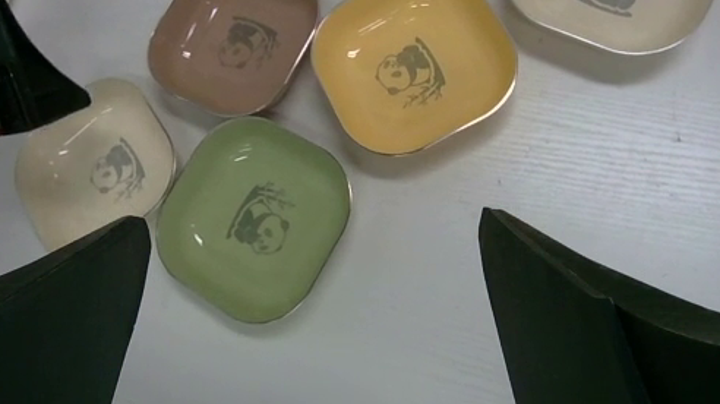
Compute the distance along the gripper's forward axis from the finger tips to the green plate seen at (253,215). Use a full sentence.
The along-axis distance from the fingertips to the green plate seen at (253,215) works out to 0.182 meters.
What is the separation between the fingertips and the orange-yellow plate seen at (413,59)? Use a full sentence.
Distance from the claw tips to the orange-yellow plate seen at (413,59) is estimated at 0.347 meters.
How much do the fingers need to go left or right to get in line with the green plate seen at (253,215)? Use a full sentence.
The TCP must translate sideways to align with the green plate seen at (253,215), by 0.059 meters left.
